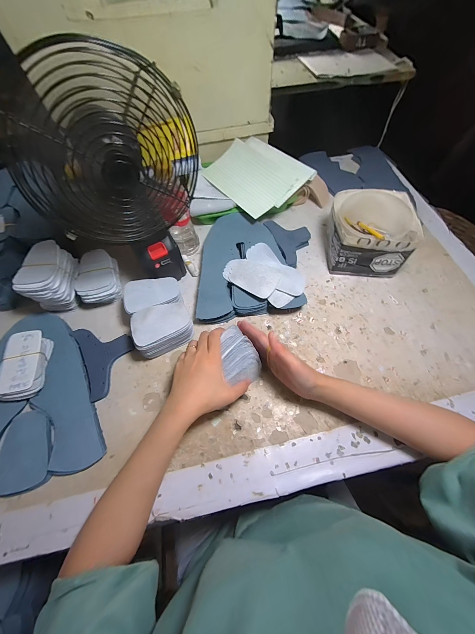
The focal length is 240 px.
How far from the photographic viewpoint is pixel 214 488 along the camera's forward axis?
341 millimetres

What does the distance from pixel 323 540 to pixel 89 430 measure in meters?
0.345

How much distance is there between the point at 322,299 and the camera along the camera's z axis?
48.0 centimetres

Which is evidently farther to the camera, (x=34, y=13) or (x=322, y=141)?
(x=322, y=141)

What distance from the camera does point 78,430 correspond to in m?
0.380

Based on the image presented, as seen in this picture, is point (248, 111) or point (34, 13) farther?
point (248, 111)

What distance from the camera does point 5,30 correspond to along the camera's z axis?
389 millimetres

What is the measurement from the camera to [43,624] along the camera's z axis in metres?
0.230

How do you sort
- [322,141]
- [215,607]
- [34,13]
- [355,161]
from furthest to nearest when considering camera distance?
[322,141], [355,161], [34,13], [215,607]

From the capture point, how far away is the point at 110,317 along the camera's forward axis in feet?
1.565

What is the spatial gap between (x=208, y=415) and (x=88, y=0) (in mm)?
674

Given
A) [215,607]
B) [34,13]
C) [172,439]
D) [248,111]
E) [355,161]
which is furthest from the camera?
[355,161]

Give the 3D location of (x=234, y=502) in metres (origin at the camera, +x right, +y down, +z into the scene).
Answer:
(-0.004, 0.250, 0.330)

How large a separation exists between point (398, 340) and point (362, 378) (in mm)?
100

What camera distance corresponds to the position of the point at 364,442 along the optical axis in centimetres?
36.3

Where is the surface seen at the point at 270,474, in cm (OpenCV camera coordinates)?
(4.7, 22.3, 34.6)

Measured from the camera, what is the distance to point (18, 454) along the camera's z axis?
1.191 feet

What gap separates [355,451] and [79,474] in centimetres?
40.1

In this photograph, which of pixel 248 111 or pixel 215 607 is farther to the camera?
pixel 248 111

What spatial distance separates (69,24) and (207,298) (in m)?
0.494

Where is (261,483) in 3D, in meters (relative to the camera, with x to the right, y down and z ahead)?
(0.033, 0.231, 0.340)

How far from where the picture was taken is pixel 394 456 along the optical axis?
1.148 ft

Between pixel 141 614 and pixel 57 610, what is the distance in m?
0.081
